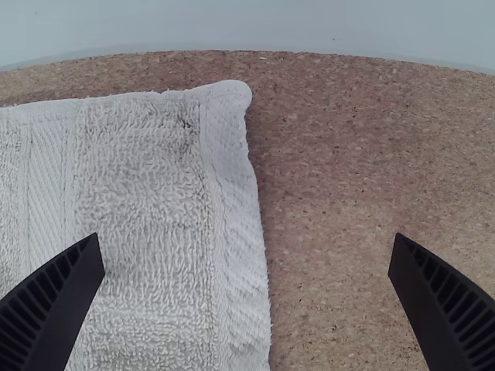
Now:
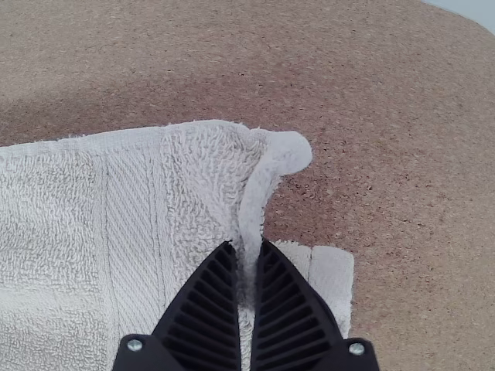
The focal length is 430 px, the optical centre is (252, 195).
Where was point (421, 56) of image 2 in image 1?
[435, 164]
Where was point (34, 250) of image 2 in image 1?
out of view
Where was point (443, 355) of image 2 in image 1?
out of view
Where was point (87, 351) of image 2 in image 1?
out of view
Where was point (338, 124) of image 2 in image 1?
[325, 303]
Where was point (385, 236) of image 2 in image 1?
out of view
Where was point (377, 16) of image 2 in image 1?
[369, 111]
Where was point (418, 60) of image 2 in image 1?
[432, 173]
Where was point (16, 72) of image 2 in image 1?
out of view
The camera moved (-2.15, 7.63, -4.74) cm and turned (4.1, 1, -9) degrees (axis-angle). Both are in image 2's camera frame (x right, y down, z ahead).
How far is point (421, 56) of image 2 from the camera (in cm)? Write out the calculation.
Same point in image 1: (435, 164)
Lens distortion: too large to triangulate
Estimated depth ≈ 18.2 cm
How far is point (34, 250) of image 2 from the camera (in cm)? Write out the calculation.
Same point in image 1: out of view, so can't triangulate
Estimated depth ≈ 15.9 cm
